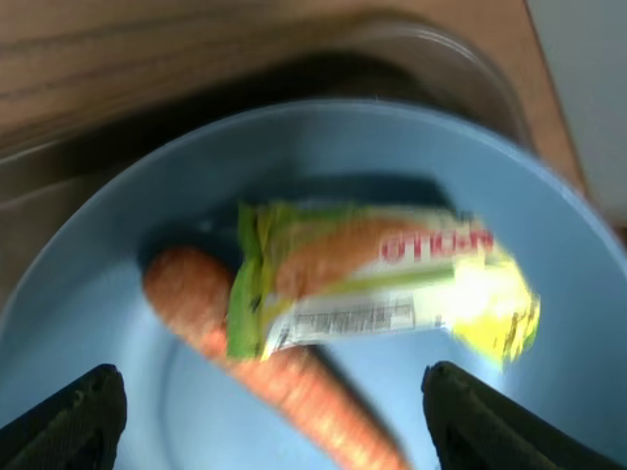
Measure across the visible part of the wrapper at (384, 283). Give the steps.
Real size ≈ 8.3 cm
Edges: (235, 280), (526, 286)
Size in pixels = √((526 - 235)² + (286 - 280)²) = 291 px
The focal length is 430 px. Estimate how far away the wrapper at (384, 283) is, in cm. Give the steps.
Depth = focal length · real size / size in pixels = 430 · 8.3 / 291 = 12.3 cm
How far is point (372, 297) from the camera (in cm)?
11.9
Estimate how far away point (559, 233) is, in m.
0.14
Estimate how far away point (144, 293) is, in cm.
14.0
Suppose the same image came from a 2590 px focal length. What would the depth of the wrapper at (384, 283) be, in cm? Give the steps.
Depth = focal length · real size / size in pixels = 2590 · 8.3 / 291 = 73.9 cm
